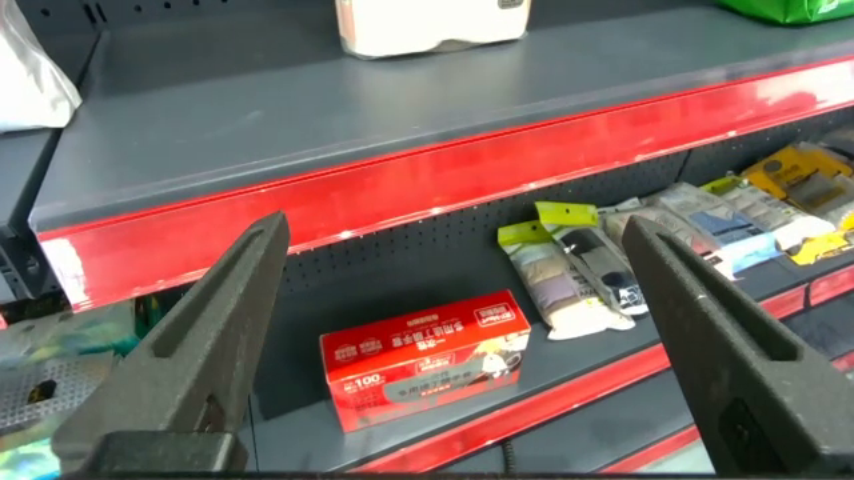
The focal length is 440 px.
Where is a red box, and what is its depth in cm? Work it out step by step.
Location: (410, 362)
Edges: (328, 385), (527, 335)
Span in pixels = sqrt((527 - 328)^2 + (385 - 335)^2) = 205 px
True span ≈ 23.9 cm
Distance = focal length * true span / span in pixels = 440 * 23.9 / 205 = 51.3 cm
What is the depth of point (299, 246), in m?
0.244
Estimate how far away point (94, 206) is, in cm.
21.1
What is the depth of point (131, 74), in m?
0.334
